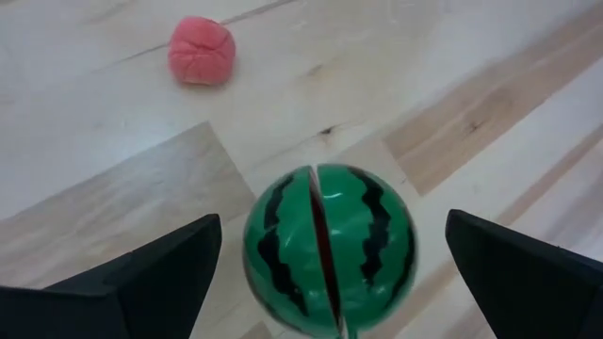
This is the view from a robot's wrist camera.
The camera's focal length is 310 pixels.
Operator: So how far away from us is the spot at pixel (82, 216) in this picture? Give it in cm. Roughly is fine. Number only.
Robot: 13
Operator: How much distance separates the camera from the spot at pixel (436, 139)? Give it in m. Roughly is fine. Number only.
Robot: 0.17
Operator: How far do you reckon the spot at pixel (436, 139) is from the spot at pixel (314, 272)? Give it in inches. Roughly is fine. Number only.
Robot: 5
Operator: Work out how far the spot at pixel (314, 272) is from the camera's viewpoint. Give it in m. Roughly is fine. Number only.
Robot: 0.09
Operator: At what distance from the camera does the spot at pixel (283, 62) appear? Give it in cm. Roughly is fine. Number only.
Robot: 16
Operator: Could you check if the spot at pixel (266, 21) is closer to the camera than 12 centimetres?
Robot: No
